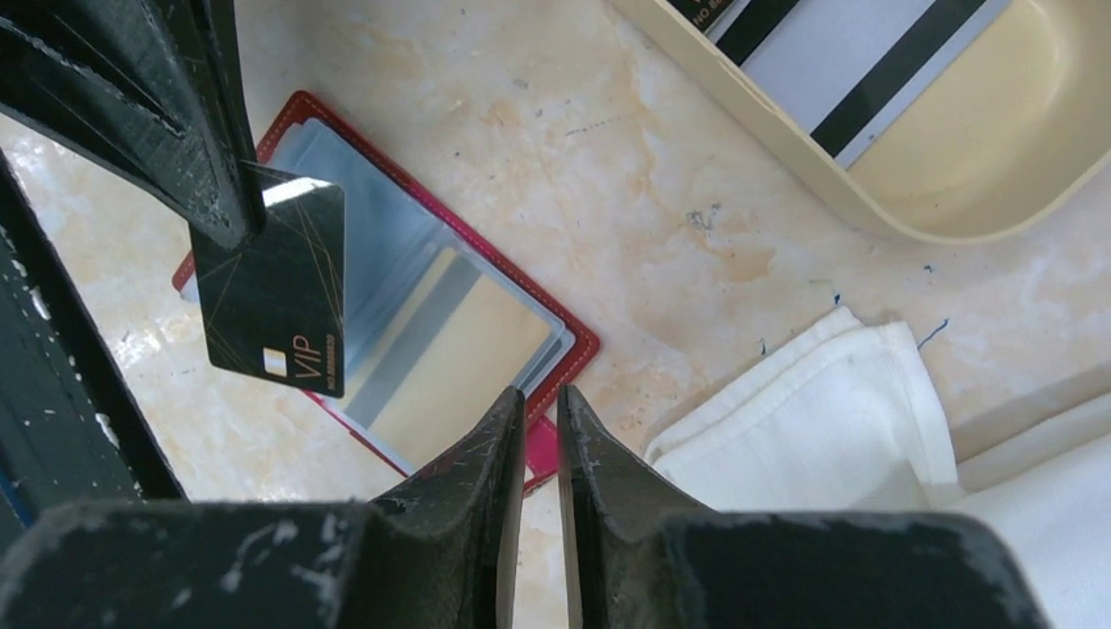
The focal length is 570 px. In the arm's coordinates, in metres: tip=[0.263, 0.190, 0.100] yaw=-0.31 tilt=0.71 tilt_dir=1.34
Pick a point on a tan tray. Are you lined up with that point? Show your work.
Tan tray: pixel (997, 143)
Going straight down, the gripper lands at: (558, 338)
Gap right in the picture ≈ 0.161 m
Gap up in the picture ≈ 0.076 m
Picture right, in the arm's axes = (cos(yaw), sin(yaw)) = (cos(-0.31), sin(-0.31)) = (0.952, -0.305)
Picture up, in the arm's axes = (-sin(yaw), cos(yaw)) = (0.305, 0.952)
Move = gap right * picture right + gap up * picture up = 0.161 * (0.952, -0.305) + 0.076 * (0.305, 0.952) = (0.176, 0.023) m
New position = tip + move = (0.263, 0.190) + (0.176, 0.023) = (0.439, 0.213) m
Distance to move = sqrt(0.176^2 + 0.023^2) = 0.177 m
Lined up (within 0.02 m)? 0.177 >= 0.02, so no
